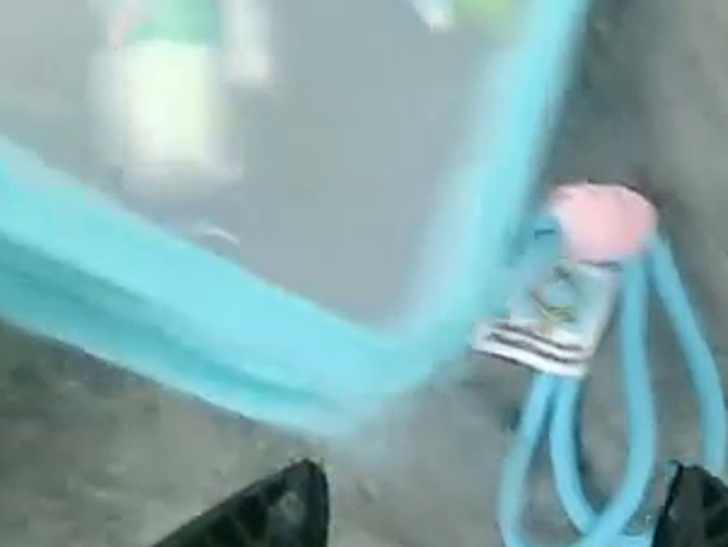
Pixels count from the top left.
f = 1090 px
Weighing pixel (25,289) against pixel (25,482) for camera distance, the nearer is pixel (25,289).
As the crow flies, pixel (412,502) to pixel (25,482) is 9.2 centimeters.
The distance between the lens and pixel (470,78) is 23.3 centimeters.
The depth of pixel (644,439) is 26.5 centimeters.
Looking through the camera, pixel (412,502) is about 26.4 centimeters away.
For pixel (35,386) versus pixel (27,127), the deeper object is pixel (35,386).
